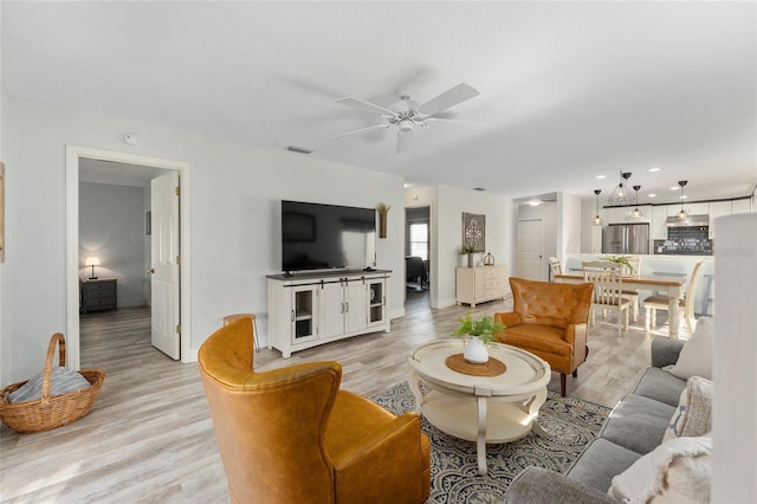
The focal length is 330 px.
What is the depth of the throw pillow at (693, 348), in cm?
198.0
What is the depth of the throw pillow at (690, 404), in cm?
115.5
